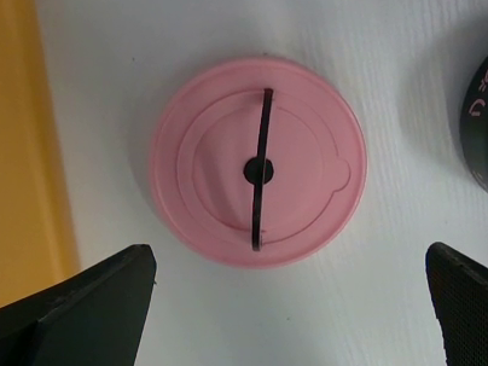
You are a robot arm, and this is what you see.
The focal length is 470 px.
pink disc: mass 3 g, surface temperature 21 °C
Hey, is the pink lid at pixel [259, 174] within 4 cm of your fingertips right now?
No.
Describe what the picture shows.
A pink disc-shaped object with a thin black bar and a black central dot lies on a whitish surface, with a yellow-orange object at the left, part of a dark round object at the right, and dark gripper fingers in the lower corners.
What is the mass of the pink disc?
The mass of the pink disc is 3 g.
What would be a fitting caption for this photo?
A round pink lid with a black bar across it rests on a pale surface.
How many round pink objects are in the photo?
There is one round pink object.
